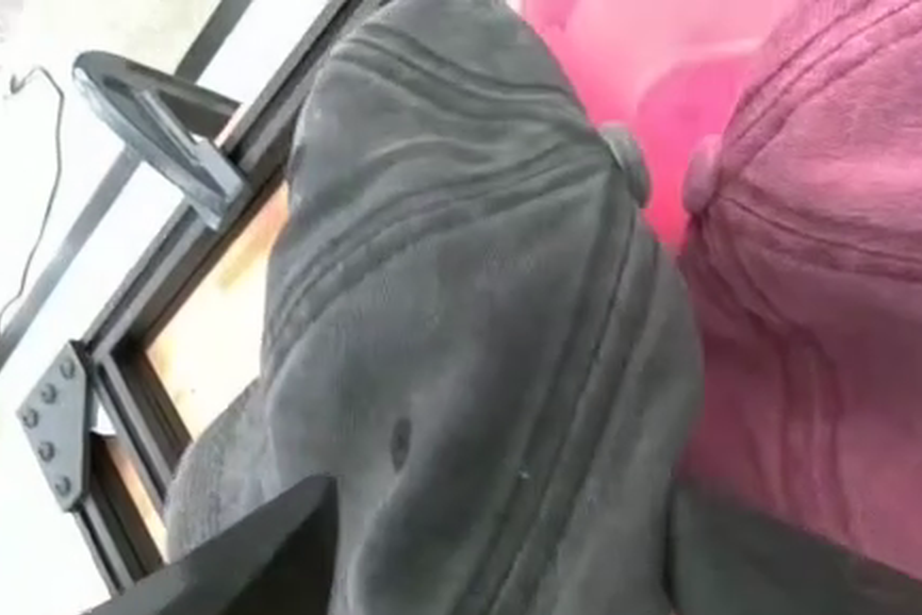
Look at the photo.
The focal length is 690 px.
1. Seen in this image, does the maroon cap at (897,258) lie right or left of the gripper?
right
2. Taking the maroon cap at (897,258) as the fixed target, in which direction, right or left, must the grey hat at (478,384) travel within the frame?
right
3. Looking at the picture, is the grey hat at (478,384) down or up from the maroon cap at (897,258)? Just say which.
down
